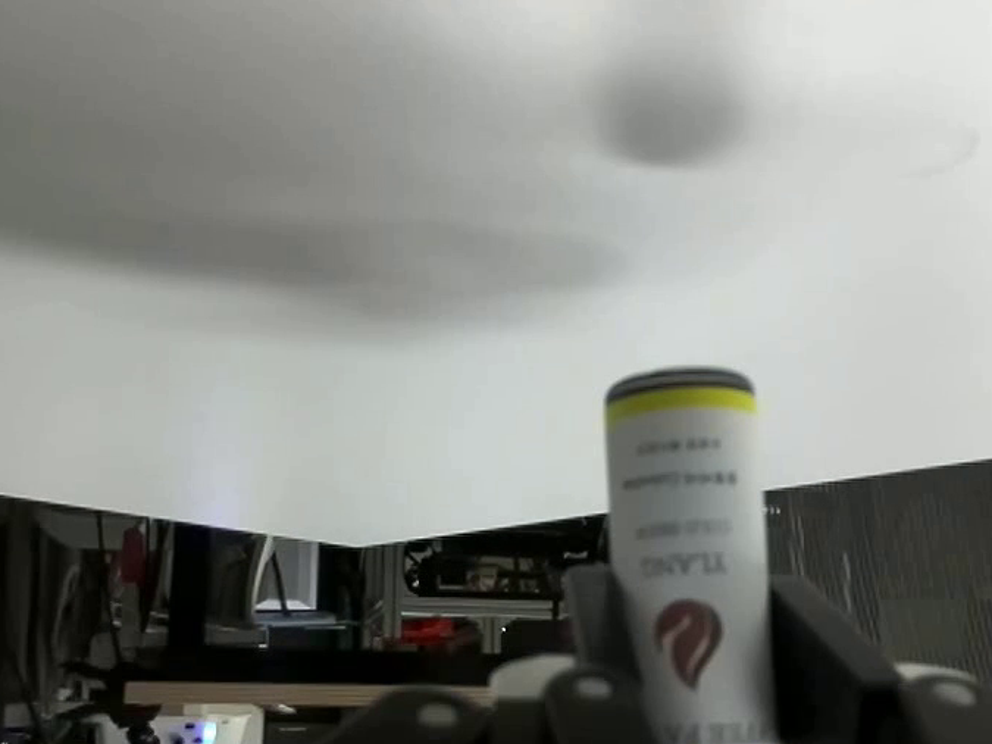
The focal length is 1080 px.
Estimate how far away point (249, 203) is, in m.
0.166
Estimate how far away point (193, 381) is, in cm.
25.6
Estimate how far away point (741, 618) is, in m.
0.151
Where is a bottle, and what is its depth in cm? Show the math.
Location: (689, 569)
Opposite edges: (630, 627), (769, 618)
Apparent size = √((769 - 630)² + (627 - 618)²) = 139 px
Real size ≈ 2.0 cm
Distance from the camera = focal length × real size / apparent size = 1080 × 2.0 / 139 = 15.5 cm
